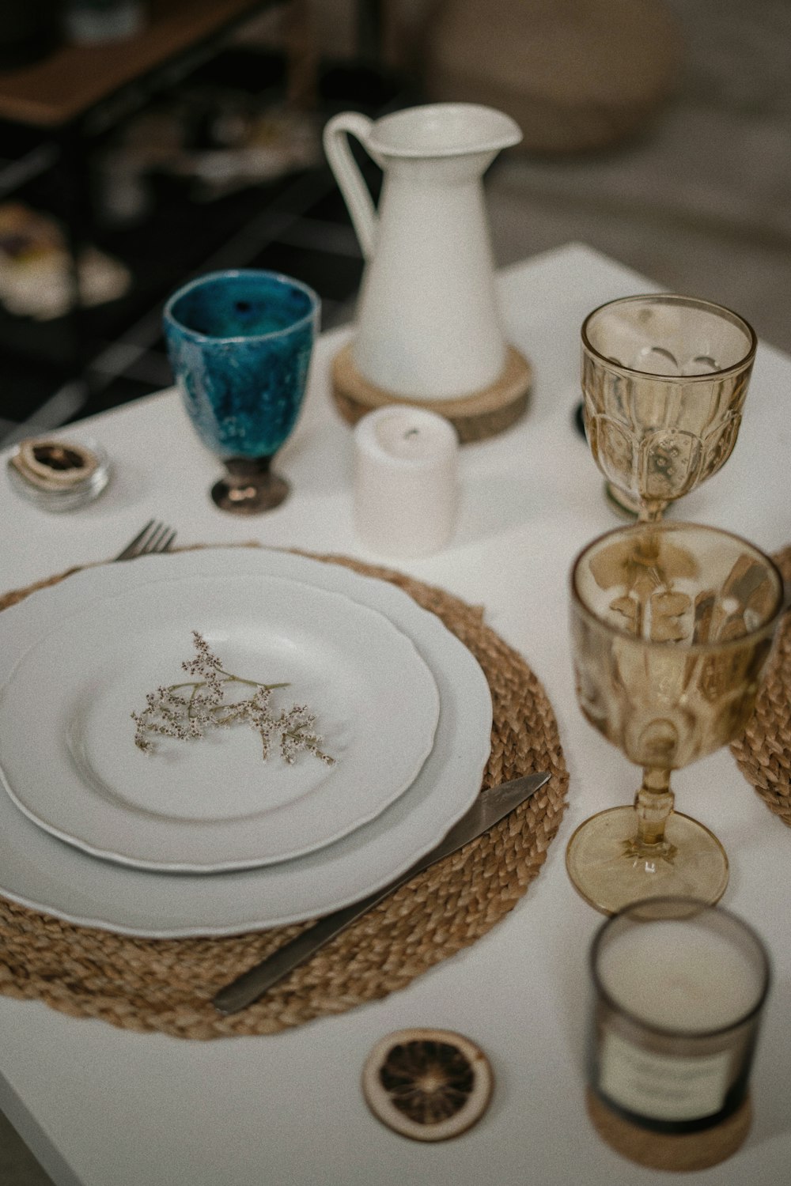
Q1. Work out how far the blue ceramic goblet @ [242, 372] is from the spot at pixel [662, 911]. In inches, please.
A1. 16.9 inches

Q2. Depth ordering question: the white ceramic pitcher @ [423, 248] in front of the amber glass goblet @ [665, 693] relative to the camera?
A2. no

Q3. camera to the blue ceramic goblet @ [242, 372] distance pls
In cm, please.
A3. 105.4 centimetres

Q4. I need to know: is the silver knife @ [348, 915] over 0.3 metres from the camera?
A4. yes

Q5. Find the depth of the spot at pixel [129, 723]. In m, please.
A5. 0.943 metres

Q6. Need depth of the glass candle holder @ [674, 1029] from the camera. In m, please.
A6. 0.733 metres

